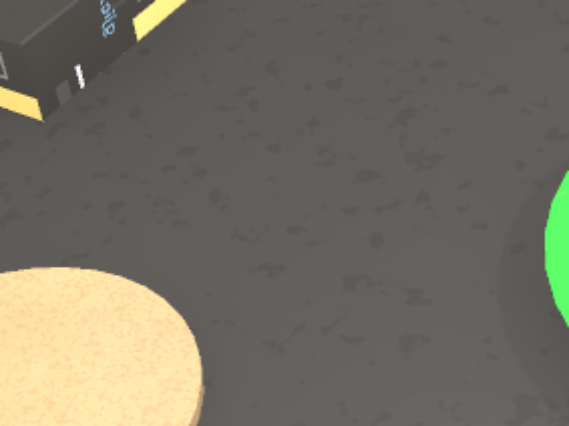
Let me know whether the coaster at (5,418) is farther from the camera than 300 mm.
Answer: yes
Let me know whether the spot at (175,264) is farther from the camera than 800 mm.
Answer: no
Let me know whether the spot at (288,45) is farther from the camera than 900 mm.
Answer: no
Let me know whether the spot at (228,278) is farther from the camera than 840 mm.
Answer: no
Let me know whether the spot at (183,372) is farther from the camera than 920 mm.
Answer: no
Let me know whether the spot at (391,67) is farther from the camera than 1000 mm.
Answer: no
